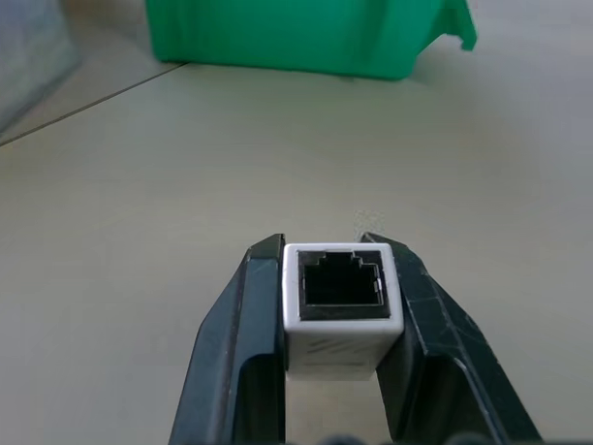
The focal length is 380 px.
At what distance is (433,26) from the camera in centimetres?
20.1

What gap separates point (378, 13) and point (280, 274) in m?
0.157

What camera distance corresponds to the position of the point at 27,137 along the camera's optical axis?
0.489ft

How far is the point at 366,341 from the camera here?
2.64 inches

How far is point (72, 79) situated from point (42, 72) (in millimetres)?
16

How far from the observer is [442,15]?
0.642ft

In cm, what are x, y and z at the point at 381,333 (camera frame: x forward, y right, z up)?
(6.5, 1.4, -1.9)

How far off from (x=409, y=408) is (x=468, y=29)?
191 mm

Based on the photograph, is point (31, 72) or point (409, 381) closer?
point (409, 381)

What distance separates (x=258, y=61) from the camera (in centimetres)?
19.9

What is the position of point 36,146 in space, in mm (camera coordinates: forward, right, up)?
(146, -101, 30)

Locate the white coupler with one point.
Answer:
(343, 301)

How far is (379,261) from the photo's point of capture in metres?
0.073

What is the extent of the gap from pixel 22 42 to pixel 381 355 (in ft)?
0.574

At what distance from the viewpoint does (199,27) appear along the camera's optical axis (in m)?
0.184

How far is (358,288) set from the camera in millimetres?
75

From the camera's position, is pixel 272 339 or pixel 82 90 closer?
pixel 272 339
